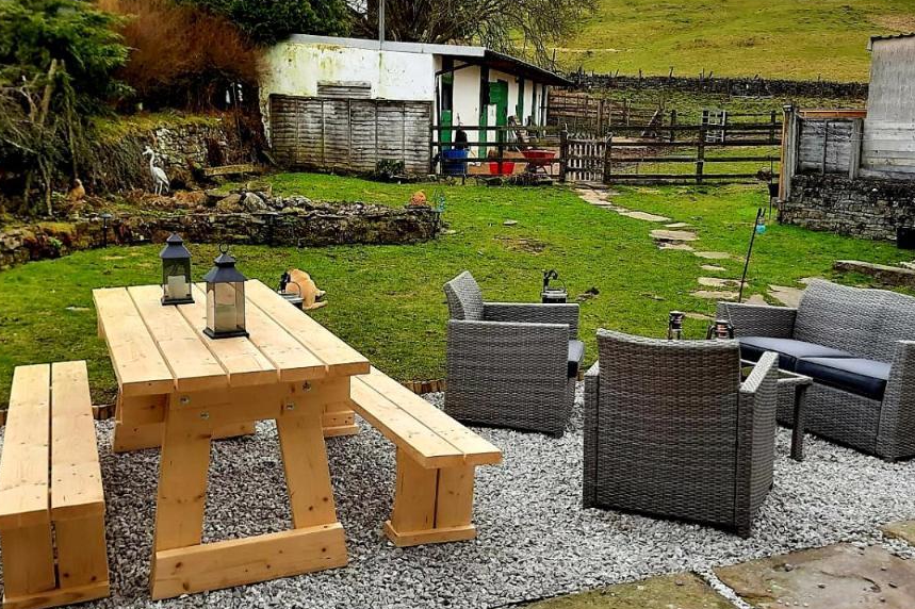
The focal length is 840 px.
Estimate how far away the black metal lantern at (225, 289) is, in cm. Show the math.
Endpoints: (224, 250), (226, 337)
True span ≈ 35.4 cm
Span in pixels = √((226 - 224)² + (337 - 250)²) = 87 px
Distance = focal length · true span / span in pixels = 840 · 35.4 / 87 = 341.8 cm
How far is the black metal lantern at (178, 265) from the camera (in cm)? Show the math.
Endpoints: (174, 234), (177, 305)
True span ≈ 33.9 cm
Span in pixels = √((177 - 174)² + (305 - 234)²) = 71 px
Distance = focal length · true span / span in pixels = 840 · 33.9 / 71 = 401.1 cm
